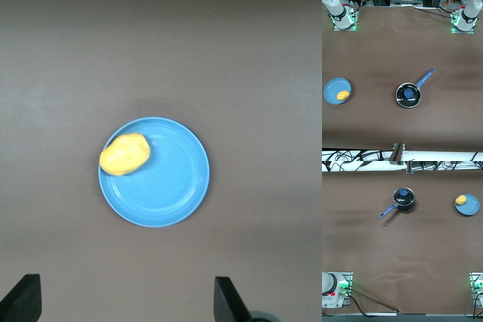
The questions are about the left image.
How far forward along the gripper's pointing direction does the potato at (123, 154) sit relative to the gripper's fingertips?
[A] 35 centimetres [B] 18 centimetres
[A]
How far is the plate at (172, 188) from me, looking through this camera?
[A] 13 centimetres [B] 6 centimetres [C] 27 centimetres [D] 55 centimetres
[D]
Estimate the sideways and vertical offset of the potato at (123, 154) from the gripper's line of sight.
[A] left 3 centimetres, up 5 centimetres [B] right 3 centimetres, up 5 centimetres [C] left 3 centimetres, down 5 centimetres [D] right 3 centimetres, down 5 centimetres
[A]
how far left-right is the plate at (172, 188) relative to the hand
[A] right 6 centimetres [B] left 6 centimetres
[A]
